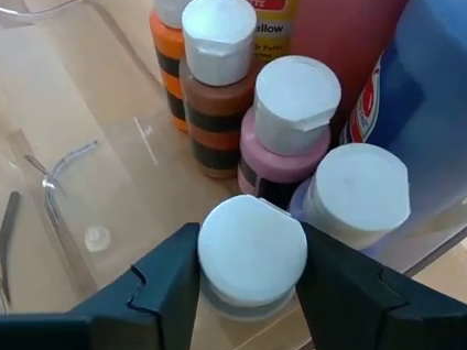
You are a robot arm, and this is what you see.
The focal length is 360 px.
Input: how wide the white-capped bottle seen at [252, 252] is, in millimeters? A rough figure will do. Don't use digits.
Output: twenty-six millimetres
